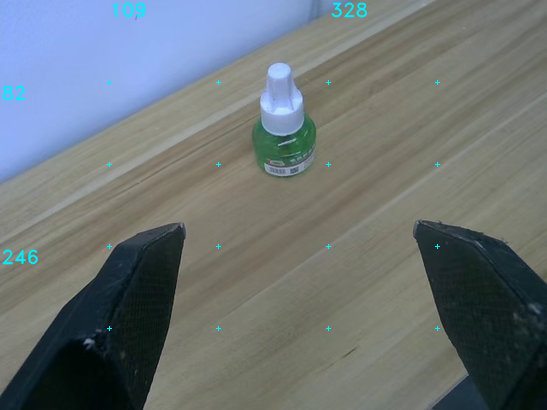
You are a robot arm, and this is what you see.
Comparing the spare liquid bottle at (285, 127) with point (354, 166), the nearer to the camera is the spare liquid bottle at (285, 127).
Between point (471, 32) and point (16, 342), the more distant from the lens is point (471, 32).
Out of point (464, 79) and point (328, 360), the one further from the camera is point (464, 79).
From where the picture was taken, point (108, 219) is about 24.4 cm away.
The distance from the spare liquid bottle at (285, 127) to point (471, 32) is 23.4 cm.
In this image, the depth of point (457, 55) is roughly 29.7 cm.
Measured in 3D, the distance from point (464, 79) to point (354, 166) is 13.3 cm.
